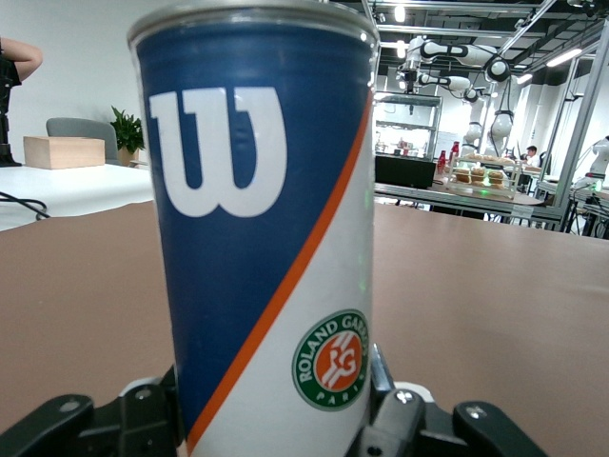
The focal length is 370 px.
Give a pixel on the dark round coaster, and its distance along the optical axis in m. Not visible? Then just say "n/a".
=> n/a
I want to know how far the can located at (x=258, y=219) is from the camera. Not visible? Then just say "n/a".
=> Somewhere near 0.083 metres.
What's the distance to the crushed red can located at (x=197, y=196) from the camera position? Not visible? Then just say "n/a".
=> n/a
